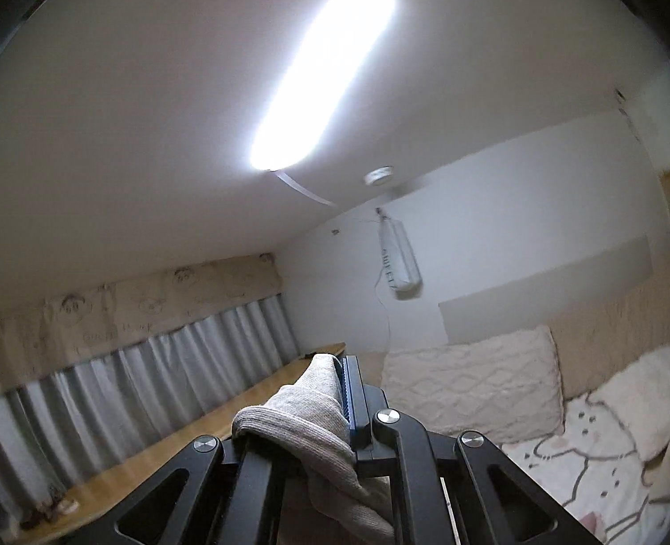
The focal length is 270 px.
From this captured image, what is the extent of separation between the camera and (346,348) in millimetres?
1466

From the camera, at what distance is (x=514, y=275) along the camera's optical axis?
987 mm

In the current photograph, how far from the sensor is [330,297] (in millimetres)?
1468

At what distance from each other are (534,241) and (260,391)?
4.447 feet

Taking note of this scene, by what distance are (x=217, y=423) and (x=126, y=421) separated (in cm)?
38.2

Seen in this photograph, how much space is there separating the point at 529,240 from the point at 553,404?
2.195 feet

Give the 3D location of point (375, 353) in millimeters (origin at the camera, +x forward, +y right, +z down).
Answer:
(1261, 197, 384)

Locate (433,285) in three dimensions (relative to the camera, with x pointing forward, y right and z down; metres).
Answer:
(1.182, 0.445, 0.053)

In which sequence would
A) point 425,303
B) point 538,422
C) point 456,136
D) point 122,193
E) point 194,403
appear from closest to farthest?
point 122,193 < point 538,422 < point 456,136 < point 194,403 < point 425,303

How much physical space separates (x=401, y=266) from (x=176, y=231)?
2.854 ft

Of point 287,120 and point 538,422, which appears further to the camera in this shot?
point 538,422

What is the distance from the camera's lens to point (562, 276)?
862 mm

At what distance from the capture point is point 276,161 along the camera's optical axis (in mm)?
618

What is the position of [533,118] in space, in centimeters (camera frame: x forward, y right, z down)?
(70.9, 75.1, -60.5)

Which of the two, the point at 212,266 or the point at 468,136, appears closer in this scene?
the point at 468,136

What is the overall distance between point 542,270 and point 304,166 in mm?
1019

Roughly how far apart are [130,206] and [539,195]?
1393 mm

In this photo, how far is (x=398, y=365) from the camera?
1002 mm

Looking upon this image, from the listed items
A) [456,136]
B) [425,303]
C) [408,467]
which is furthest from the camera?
[425,303]

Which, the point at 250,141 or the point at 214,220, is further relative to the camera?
the point at 214,220

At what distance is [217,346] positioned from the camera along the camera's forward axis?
1.156 m

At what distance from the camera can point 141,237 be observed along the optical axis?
64.8 centimetres

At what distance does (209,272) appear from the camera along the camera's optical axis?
1.229 metres
